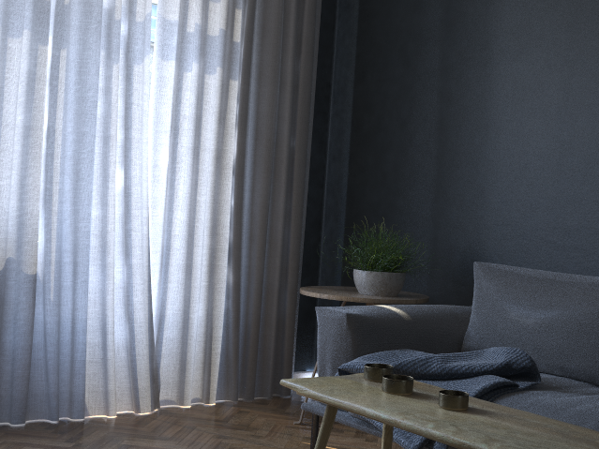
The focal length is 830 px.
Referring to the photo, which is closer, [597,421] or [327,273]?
[597,421]

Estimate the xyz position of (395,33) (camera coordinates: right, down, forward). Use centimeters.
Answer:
(50, -100, 429)

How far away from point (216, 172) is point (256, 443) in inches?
52.6

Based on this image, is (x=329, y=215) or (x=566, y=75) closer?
(x=566, y=75)

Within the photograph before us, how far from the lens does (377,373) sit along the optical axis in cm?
199

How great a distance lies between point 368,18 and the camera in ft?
14.7

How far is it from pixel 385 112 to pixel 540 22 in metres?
1.03

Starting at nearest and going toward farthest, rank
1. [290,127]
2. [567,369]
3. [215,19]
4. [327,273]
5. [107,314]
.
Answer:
[567,369], [107,314], [215,19], [290,127], [327,273]

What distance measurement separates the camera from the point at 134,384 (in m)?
3.79

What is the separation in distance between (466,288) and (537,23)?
1.23m

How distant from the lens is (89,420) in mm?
3657

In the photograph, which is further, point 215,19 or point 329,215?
point 329,215

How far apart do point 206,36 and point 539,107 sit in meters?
1.59

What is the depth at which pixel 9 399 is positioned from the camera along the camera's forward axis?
11.6ft

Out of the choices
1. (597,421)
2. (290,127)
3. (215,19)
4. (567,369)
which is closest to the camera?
(597,421)

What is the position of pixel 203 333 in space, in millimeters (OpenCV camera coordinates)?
(-462, 527, 4081)

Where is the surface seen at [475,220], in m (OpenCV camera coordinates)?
(0.81, -0.02, 3.78)

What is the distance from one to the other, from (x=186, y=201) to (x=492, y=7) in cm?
169

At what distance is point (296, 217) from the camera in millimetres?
4324

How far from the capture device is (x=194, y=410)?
3946 millimetres

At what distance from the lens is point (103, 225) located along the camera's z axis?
12.1 feet

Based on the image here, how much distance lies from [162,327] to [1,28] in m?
1.47

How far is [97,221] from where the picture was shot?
146 inches
